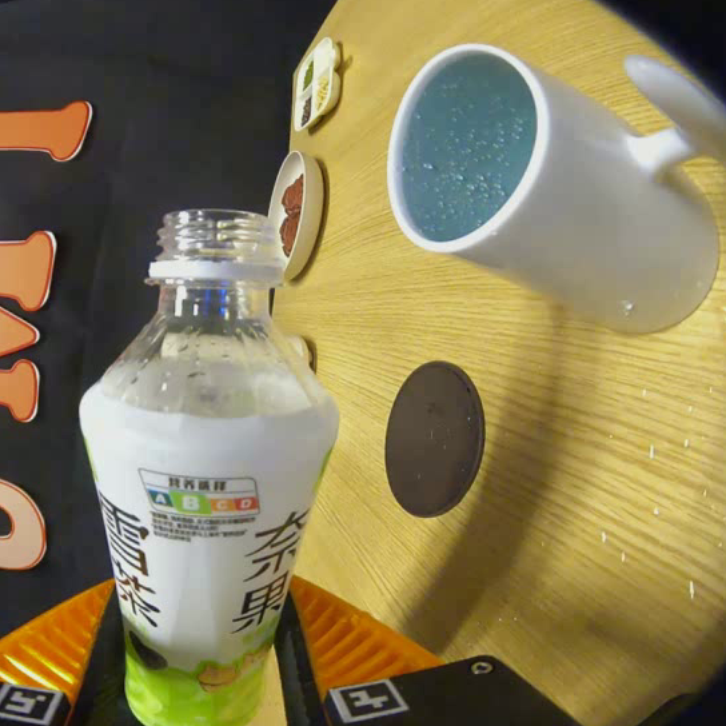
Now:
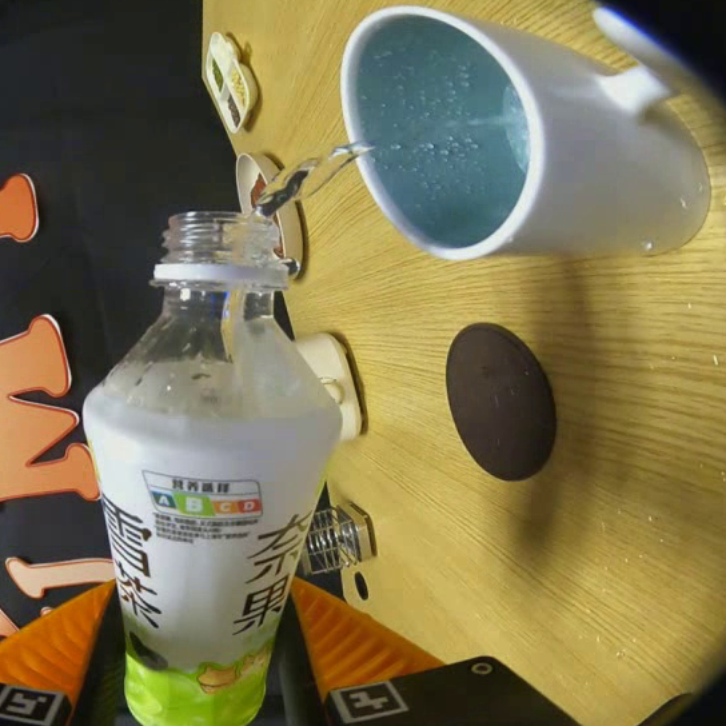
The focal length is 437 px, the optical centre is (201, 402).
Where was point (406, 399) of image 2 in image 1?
[349, 418]
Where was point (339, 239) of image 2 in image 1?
[347, 254]
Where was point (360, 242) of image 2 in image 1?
[366, 261]
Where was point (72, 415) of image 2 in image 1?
[34, 333]
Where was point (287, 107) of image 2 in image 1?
[357, 122]
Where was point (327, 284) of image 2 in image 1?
[319, 293]
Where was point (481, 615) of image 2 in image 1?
hidden
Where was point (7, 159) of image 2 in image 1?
[80, 85]
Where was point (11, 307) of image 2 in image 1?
[20, 215]
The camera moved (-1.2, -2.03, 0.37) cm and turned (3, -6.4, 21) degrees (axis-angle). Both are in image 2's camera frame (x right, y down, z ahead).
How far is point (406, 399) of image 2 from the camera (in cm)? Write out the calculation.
Same point in image 1: (349, 418)
Lens distortion: too large to triangulate
Depth by eye: about 35.7 cm
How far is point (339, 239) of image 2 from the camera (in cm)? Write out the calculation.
Same point in image 1: (347, 254)
Lens distortion: too large to triangulate
Depth by eye: about 38.3 cm
